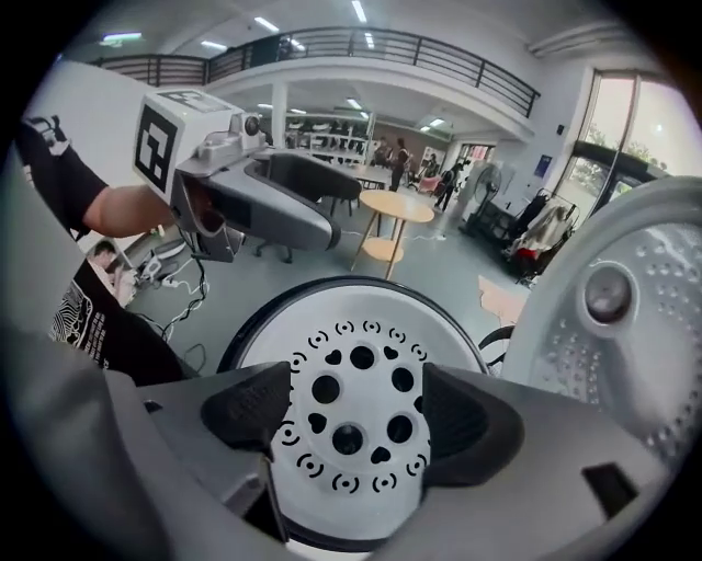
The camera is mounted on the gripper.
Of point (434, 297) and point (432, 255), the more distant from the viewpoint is point (432, 255).
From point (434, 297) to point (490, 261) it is 2.1m.
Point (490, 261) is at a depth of 2.7m.
